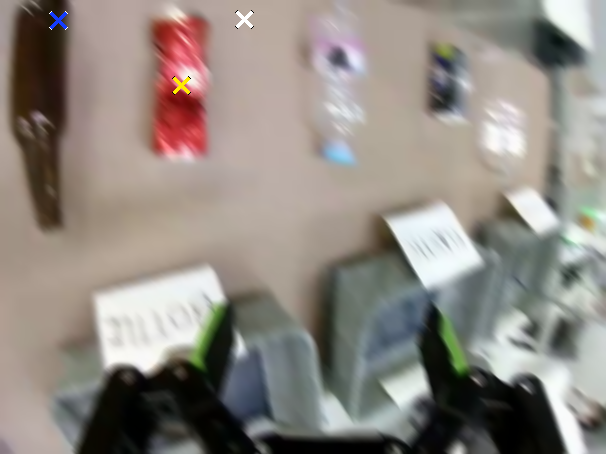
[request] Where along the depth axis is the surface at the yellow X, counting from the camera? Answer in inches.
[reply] Around 10.2 in
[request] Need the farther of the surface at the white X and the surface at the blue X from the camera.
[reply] The surface at the white X
